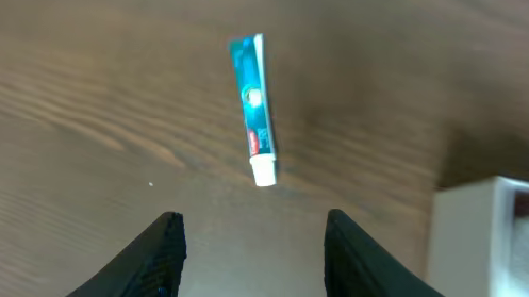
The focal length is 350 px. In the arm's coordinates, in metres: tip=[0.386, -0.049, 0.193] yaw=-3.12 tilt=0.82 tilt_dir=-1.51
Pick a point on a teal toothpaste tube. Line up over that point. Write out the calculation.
Teal toothpaste tube: at (248, 46)
Spot straight below the gripper: (255, 234)
Error right in the picture ~ -0.006 m
Error up in the picture ~ 0.173 m
Picture right, in the arm's axes = (cos(yaw), sin(yaw)) = (cos(-3.12), sin(-3.12)) = (-1.000, -0.022)
Picture up, in the arm's axes = (-sin(yaw), cos(yaw)) = (0.022, -1.000)
Move = error right * picture right + error up * picture up = -0.006 * (-1.000, -0.022) + 0.173 * (0.022, -1.000) = (0.010, -0.173) m
Goal = tip + move = (0.386, -0.049) + (0.010, -0.173) = (0.396, -0.222) m
Distance to move = sqrt(0.010**2 + (-0.173)**2) = 0.173 m
Lined up already (within 0.02 m)? 0.173 >= 0.02, so no
